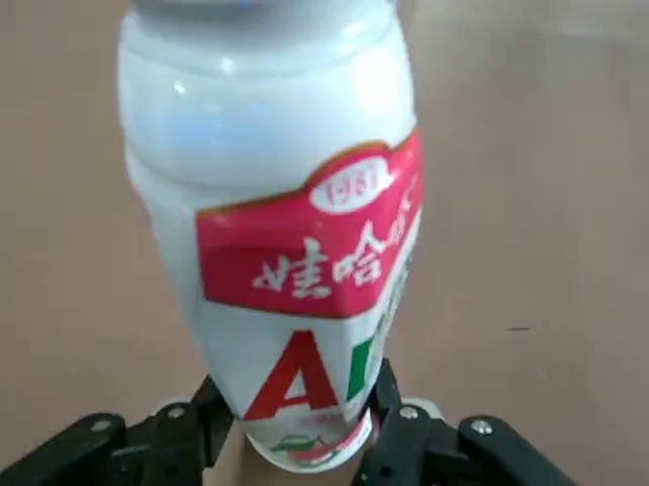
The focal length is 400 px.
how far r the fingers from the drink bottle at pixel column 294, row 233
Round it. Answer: 11 centimetres.
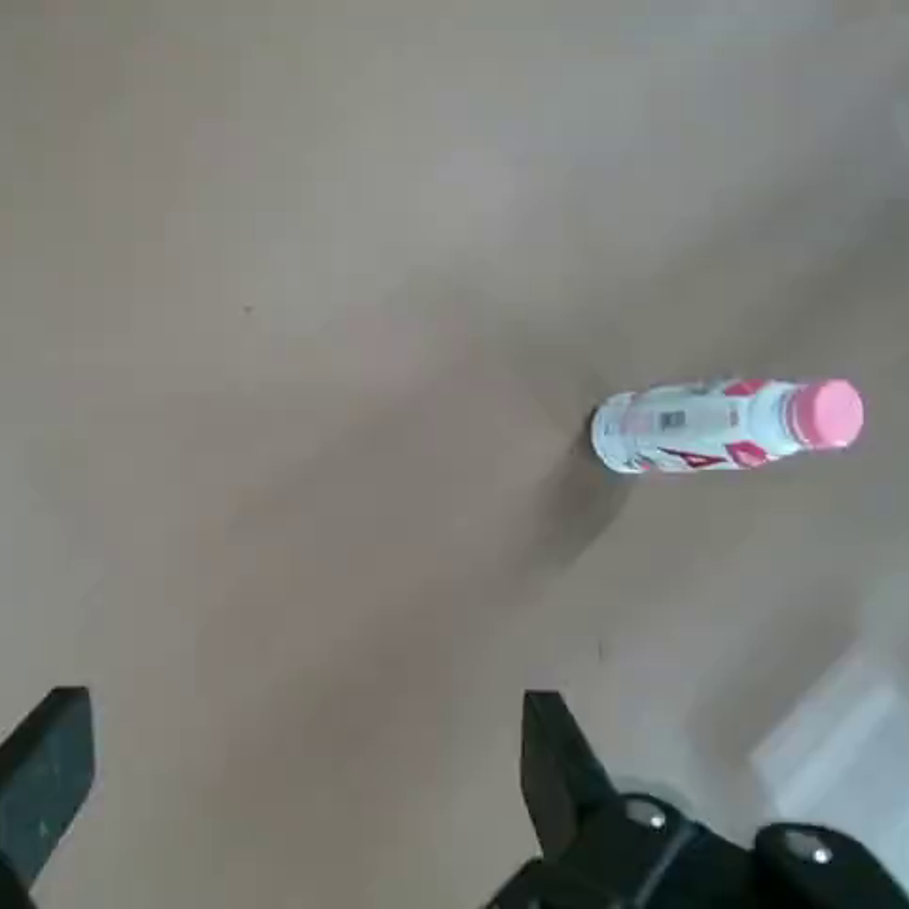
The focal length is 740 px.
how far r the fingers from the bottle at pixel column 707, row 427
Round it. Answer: 42 centimetres.
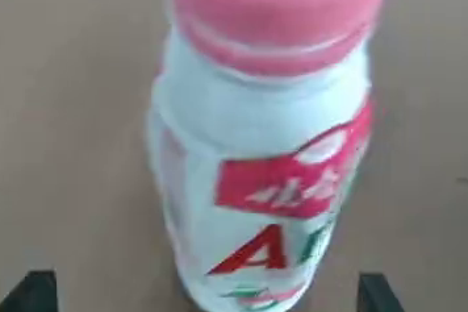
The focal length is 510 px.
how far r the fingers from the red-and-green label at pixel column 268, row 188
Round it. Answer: 5 centimetres.
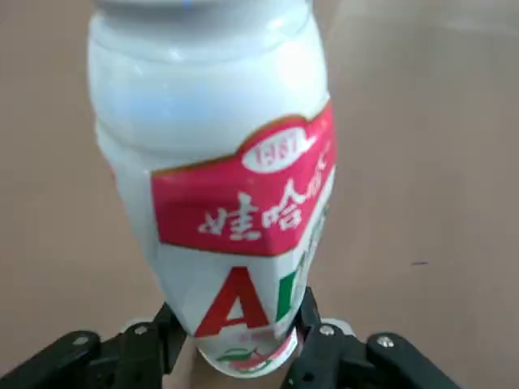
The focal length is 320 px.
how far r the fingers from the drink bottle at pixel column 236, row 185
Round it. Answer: 11 centimetres.
